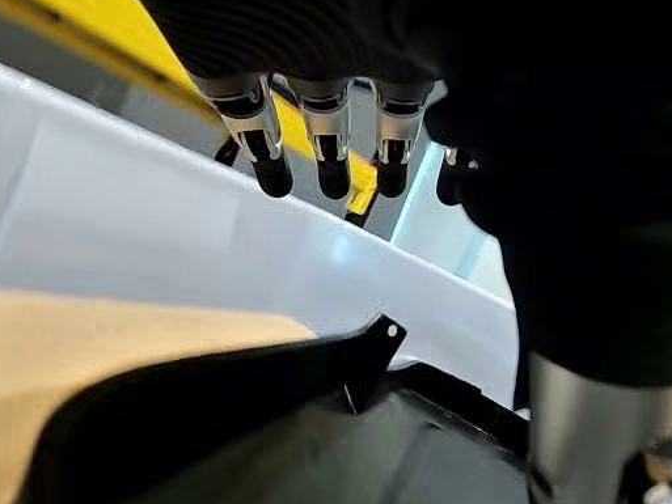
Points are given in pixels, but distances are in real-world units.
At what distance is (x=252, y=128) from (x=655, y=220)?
14.2cm

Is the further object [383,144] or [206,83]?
[383,144]

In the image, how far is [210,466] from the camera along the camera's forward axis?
17.8cm

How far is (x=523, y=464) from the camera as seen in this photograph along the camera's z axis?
0.965ft

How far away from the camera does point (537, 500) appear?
86 millimetres

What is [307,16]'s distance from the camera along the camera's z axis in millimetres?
81

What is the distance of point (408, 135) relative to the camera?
6.78 inches

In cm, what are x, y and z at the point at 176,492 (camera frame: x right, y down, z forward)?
(-6.3, 9.6, 16.1)

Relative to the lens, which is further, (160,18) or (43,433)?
(43,433)

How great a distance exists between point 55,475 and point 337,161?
15.8cm

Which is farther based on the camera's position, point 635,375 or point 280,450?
point 280,450

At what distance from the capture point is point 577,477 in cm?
7.6

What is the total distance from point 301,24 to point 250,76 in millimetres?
34

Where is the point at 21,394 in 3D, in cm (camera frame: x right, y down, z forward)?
(-12.3, 5.6, 16.5)

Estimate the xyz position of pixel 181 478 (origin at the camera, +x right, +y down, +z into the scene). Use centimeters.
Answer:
(-6.3, 9.3, 16.7)

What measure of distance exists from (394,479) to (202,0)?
0.742 ft

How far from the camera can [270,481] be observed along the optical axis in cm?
18.3

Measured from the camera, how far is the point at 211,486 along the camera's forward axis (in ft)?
0.556

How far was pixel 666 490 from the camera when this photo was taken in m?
0.071

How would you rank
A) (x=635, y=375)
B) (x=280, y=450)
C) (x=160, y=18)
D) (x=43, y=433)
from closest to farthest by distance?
(x=635, y=375) < (x=160, y=18) < (x=43, y=433) < (x=280, y=450)

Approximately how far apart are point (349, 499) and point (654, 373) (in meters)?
0.172

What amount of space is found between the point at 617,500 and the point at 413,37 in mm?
92

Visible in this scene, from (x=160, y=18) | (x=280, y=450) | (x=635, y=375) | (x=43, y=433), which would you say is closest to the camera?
(x=635, y=375)
